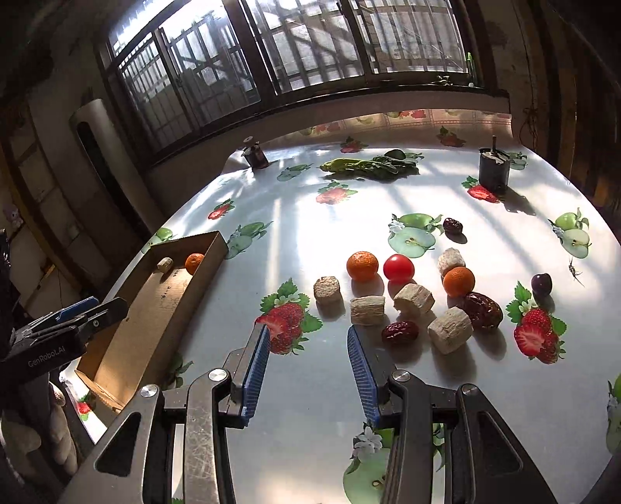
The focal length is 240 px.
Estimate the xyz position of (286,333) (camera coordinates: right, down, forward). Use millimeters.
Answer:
(-20, 66, 232)

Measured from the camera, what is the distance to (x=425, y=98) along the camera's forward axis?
85.1 cm

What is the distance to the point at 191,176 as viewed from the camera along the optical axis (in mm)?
1594

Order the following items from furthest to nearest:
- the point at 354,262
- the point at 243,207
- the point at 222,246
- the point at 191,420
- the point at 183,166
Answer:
the point at 183,166, the point at 243,207, the point at 222,246, the point at 354,262, the point at 191,420

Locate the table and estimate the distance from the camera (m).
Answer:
(311,387), 0.184 m

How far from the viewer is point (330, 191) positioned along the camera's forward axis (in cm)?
41.6

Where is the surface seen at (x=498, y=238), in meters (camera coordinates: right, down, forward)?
(0.242, -0.037, 0.227)

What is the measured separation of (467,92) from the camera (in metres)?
0.735

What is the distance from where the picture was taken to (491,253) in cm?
21.6

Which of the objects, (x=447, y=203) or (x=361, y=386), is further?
(x=447, y=203)

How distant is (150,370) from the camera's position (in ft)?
0.663

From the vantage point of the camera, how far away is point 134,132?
142.7 centimetres

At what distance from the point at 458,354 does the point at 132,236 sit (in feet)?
7.349

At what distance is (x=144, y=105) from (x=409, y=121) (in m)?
2.107

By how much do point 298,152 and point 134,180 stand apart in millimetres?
1690

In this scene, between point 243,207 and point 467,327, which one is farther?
point 243,207

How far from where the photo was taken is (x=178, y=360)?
0.241 meters

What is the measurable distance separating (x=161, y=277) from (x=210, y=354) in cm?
23.1
